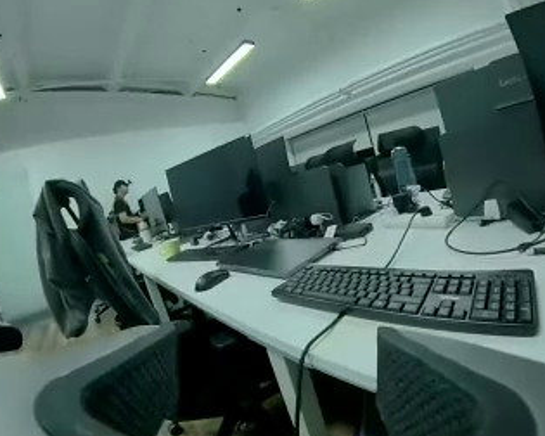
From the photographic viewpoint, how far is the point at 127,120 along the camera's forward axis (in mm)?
3948

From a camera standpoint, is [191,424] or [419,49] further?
[419,49]

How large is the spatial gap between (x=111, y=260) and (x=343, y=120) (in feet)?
13.967

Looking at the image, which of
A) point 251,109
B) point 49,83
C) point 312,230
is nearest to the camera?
point 312,230

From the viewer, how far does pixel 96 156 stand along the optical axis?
360.7 cm

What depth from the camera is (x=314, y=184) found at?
997mm

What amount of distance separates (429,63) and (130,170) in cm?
459.8

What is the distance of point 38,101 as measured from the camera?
3.041 metres

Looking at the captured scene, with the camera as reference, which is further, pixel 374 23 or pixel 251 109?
pixel 251 109

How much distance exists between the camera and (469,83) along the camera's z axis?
0.665 m

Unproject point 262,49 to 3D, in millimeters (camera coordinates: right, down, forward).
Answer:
(-177, -2957, 4056)

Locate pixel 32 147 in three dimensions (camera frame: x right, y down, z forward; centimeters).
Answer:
(-360.4, -99.6, 299.2)

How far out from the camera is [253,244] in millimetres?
1025

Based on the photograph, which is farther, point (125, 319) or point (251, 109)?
point (251, 109)

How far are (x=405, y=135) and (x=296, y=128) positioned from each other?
3083 millimetres

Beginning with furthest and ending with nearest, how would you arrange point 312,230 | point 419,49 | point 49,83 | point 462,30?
point 49,83
point 419,49
point 462,30
point 312,230

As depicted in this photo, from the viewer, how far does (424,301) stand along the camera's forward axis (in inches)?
13.32

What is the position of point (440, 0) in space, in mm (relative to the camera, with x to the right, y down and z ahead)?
(1930, -2431, 2107)

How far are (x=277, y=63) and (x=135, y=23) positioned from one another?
8.032ft

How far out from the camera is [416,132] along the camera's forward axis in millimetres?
1631

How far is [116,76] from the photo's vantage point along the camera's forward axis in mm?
3558

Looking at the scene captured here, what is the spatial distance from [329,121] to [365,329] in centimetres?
429.5

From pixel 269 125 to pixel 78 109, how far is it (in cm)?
335.8
